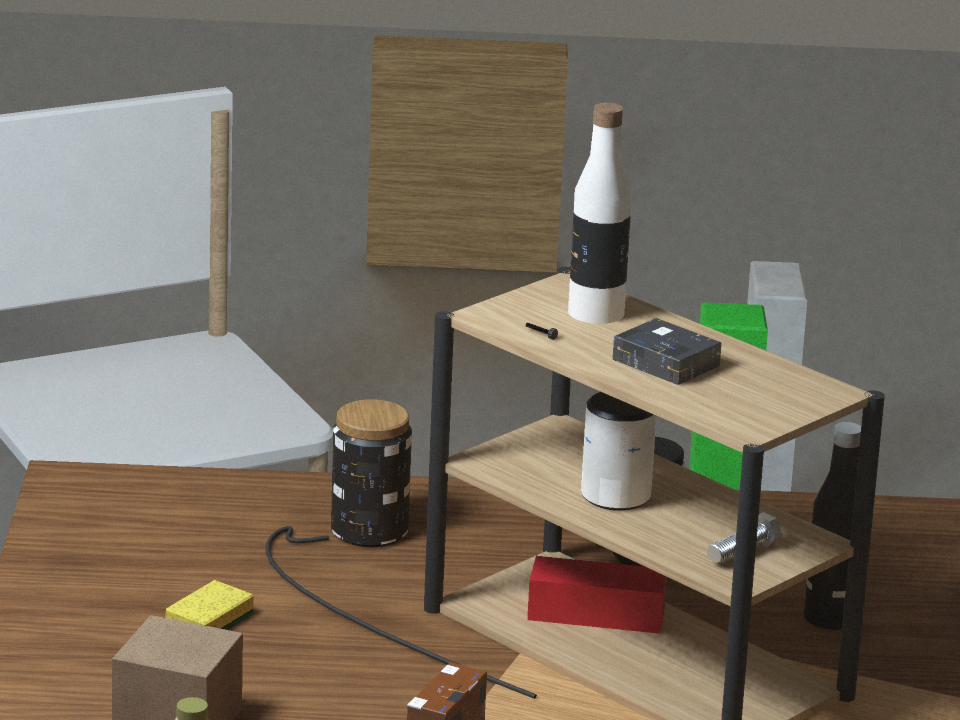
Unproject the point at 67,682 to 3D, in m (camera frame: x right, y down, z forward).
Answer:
(-0.432, 0.337, 3.548)

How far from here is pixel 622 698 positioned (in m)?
3.546

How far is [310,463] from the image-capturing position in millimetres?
4867

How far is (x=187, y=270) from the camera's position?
200.68 inches

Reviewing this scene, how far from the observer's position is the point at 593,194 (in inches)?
138.65

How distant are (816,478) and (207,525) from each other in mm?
2144

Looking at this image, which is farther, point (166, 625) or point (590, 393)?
point (590, 393)

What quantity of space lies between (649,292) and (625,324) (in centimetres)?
299.0

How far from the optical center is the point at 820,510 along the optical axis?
3.676m

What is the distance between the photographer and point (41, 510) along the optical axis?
390.7 cm

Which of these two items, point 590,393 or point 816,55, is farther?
point 816,55

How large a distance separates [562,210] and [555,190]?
15.07 inches

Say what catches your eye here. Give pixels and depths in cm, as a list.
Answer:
- block [596,594]: 366.5 cm
- jar [371,473]: 381.1 cm

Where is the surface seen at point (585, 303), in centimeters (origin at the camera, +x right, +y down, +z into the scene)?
(11.1, -5.9, 357.0)

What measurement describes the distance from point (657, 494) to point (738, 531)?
26.3 cm

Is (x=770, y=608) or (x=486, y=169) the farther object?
(x=486, y=169)

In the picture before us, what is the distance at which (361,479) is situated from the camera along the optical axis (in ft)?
12.519

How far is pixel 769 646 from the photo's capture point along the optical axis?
144.92 inches
